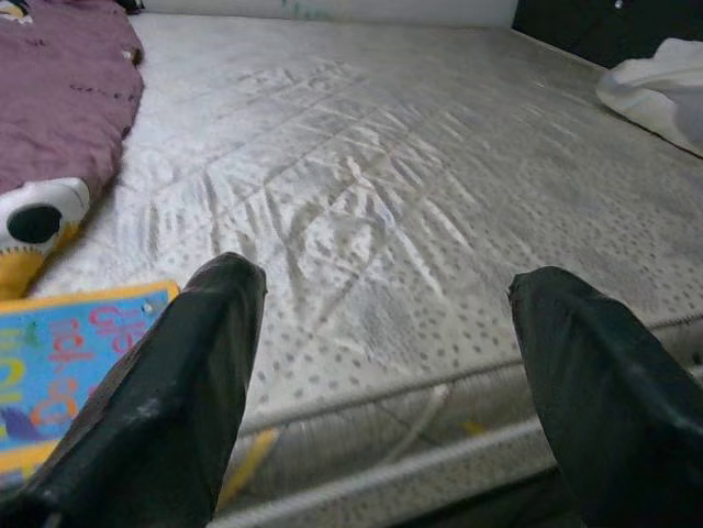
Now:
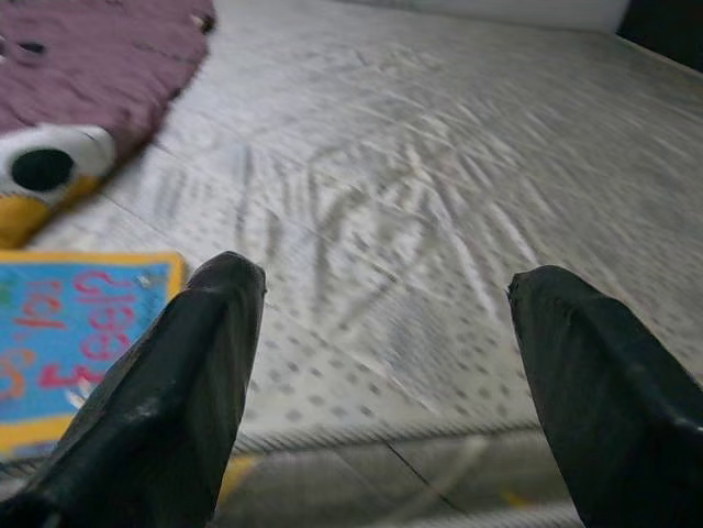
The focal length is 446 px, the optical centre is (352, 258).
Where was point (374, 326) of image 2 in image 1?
[347, 315]
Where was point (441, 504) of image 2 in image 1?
[421, 441]
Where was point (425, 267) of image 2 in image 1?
[380, 261]
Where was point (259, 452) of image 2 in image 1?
[279, 424]
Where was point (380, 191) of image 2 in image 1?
[331, 202]
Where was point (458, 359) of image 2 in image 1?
[417, 330]
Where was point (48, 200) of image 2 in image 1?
[45, 250]
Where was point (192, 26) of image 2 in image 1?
[124, 62]
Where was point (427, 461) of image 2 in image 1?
[407, 410]
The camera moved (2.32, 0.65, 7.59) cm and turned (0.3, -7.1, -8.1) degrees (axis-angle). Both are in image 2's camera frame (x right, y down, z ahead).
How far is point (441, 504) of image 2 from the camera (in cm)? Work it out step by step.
Match in image 1: (421, 441)
Lens distortion: small
With the camera's turn undone = (421, 441) rotated by (-0.3, 7.1, 8.1) degrees = (451, 460)
Shift in y = 460 - 504 = -44 px
Pixels from centre = 460 - 258 = 202 px
Depth = (focal length * move down - pixels from centre * move ahead) / shift = (446 * 0.65 - 202 * 7.59) / (-44) = (289.9 - 1533.18) / (-44) = -1243.28 / (-44) = 28.3 cm
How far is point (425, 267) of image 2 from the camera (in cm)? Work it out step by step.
Match in image 1: (380, 261)
Lens distortion: small
With the camera's turn undone = (380, 261) rotated by (-0.3, 7.1, 8.1) degrees = (435, 271)
Shift in x = 435 - 425 = 10 px
Pixels from centre = 435 - 352 = 83 px
Depth = (focal length * move right - pixels from centre * move ahead) / shift = (446 * 2.32 - 83 * 7.59) / 10 = (1034.72 - 629.97) / 10 = 404.75 / 10 = 40.5 cm
